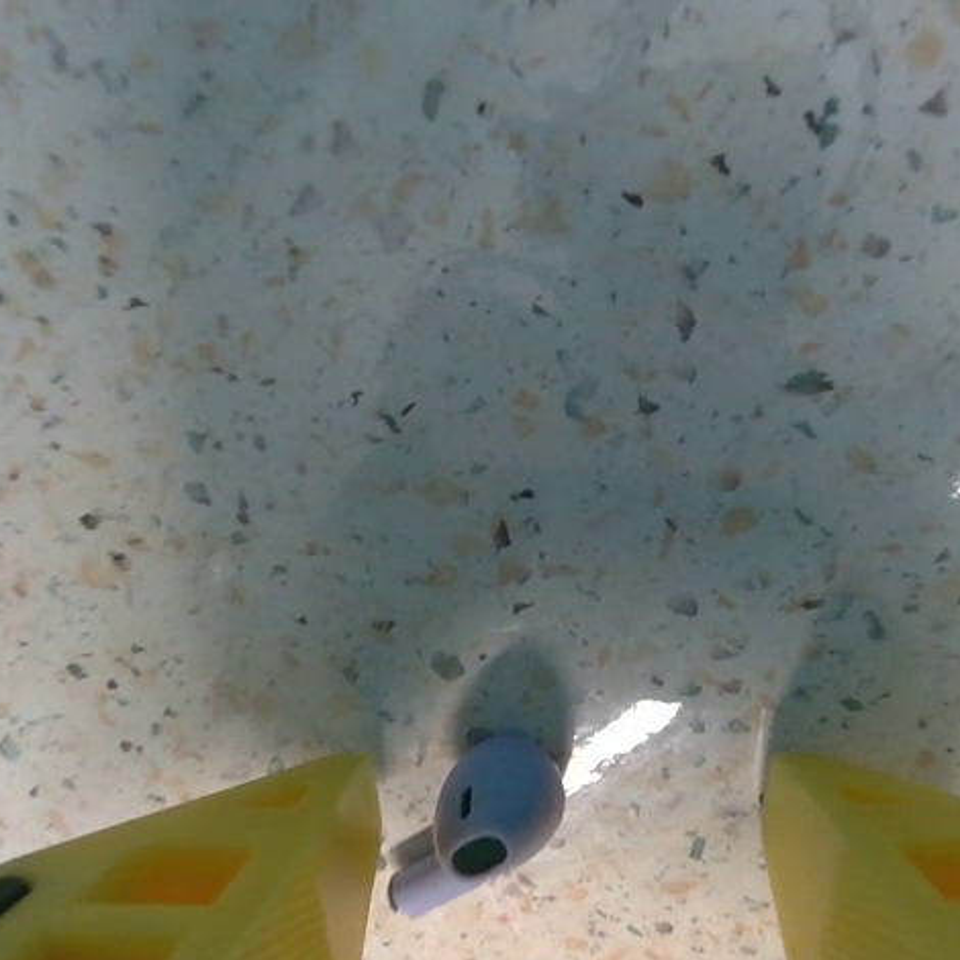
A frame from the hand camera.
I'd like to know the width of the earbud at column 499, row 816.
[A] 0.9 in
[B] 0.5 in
B
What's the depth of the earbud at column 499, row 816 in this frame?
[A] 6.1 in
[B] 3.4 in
B
